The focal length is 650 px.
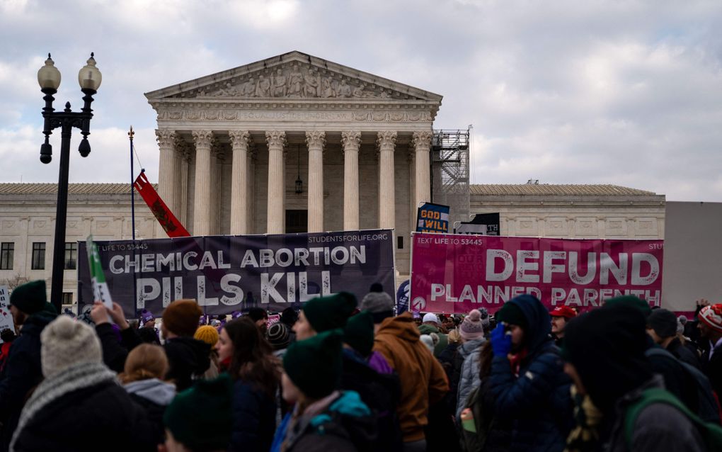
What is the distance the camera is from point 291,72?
144ft

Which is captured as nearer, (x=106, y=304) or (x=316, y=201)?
(x=106, y=304)

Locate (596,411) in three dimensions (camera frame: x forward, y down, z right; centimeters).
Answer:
(295, 85, 107)

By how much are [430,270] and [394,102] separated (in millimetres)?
33032

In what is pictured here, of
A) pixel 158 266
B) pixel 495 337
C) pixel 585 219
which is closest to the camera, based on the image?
pixel 495 337

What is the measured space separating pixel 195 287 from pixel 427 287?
13.8 feet

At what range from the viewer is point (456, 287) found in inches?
465

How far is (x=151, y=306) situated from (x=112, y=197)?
41.6m

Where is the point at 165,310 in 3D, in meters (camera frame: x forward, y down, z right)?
(5.64, 0.74, -1.70)

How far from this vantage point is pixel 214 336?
6.87 meters

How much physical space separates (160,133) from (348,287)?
34465 millimetres

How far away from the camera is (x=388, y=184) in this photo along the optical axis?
43.1m

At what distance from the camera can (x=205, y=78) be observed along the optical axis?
43219 mm

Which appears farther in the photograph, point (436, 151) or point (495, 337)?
point (436, 151)

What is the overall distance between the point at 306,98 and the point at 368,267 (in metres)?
33.3

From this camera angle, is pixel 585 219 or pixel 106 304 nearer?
pixel 106 304

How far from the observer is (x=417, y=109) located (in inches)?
1719

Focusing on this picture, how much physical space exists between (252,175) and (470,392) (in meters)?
42.6

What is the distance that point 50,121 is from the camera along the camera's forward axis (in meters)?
13.0

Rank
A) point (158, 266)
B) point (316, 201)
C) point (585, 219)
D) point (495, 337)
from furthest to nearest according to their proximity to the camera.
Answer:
point (585, 219) → point (316, 201) → point (158, 266) → point (495, 337)

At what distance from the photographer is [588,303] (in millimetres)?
11883

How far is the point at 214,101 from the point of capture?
4338cm

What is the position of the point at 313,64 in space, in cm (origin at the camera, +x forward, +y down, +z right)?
(4359, -1085, -317)
